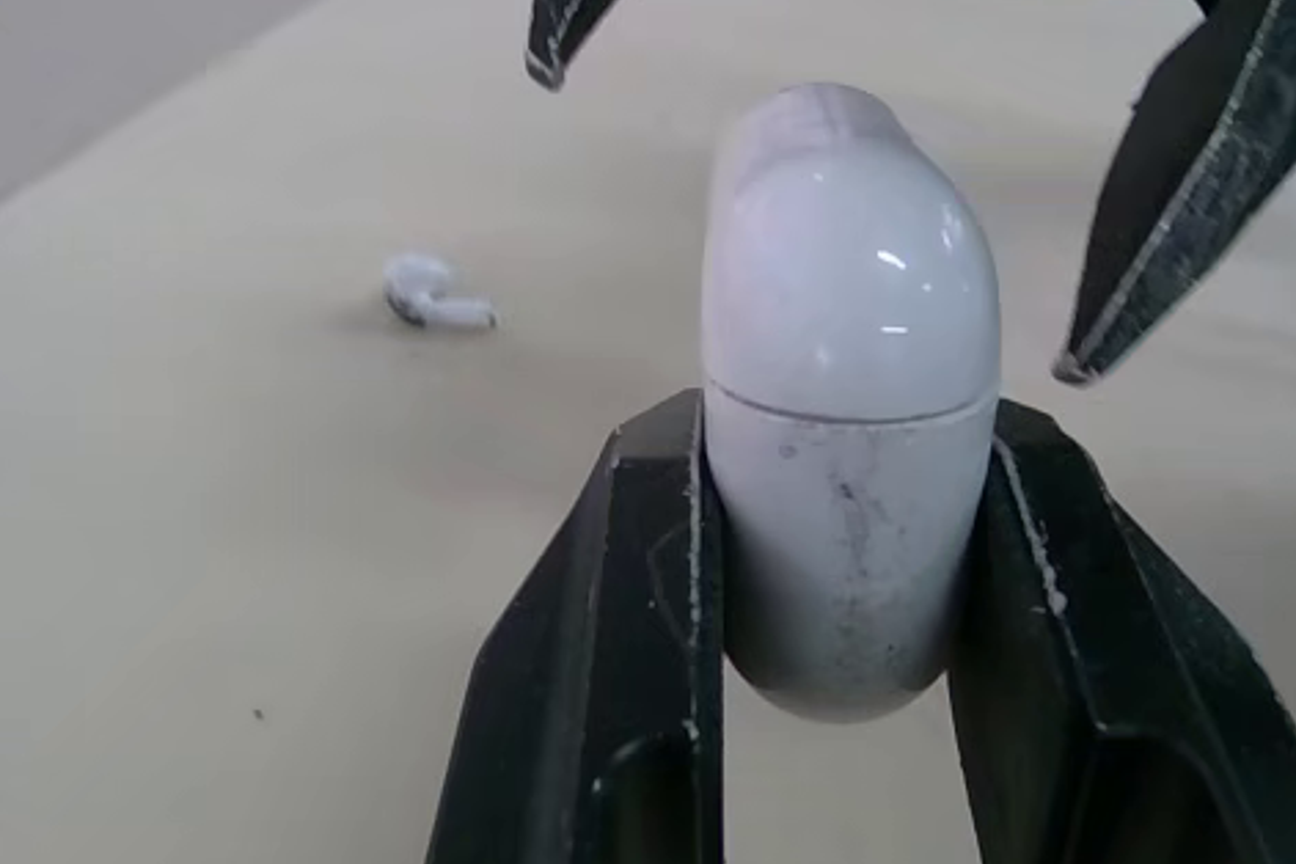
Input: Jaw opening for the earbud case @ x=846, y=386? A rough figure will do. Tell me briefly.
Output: Looks like 2 cm.
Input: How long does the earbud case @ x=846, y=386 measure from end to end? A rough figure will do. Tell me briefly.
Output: It measures roughly 5 cm.
